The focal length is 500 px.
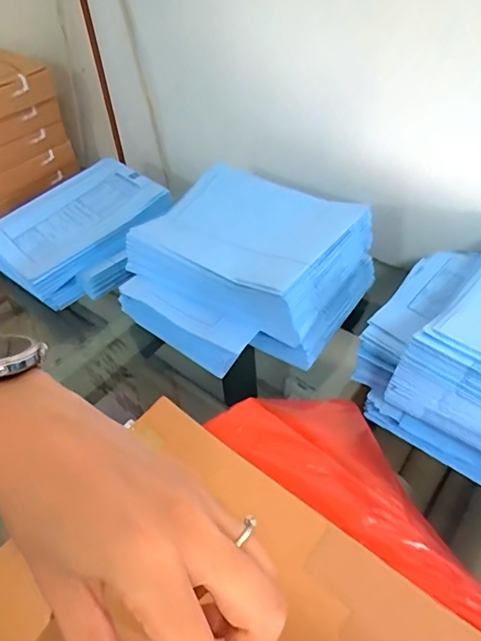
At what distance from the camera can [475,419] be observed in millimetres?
502

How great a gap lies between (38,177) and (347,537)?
97.0cm

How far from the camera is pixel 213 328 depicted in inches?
26.55

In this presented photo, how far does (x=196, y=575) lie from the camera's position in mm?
186

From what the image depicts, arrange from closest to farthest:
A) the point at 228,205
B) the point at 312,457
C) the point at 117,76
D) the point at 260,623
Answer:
the point at 260,623 → the point at 312,457 → the point at 228,205 → the point at 117,76

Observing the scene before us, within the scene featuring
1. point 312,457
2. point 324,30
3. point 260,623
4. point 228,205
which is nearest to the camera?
point 260,623

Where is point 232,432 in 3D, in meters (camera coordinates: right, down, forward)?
(-0.009, 0.117, 0.523)

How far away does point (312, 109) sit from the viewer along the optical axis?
3.048ft

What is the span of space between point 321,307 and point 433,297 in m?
0.15

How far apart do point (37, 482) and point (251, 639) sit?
0.314 feet

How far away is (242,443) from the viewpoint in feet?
1.70

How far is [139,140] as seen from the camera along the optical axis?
1.09 m

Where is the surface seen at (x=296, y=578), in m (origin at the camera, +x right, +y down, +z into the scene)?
(0.047, 0.217, 0.422)

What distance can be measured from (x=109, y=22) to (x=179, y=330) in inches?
25.90

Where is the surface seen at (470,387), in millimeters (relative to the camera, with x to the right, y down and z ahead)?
(220, 64, 482)

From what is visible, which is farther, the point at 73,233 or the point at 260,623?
the point at 73,233

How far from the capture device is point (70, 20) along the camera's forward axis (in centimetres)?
92.7

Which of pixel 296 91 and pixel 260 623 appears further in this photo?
pixel 296 91

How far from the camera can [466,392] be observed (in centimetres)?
48.6

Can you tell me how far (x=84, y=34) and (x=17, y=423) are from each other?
3.193 ft

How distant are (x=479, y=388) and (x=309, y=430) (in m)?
0.17

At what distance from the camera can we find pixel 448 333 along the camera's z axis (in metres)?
0.49
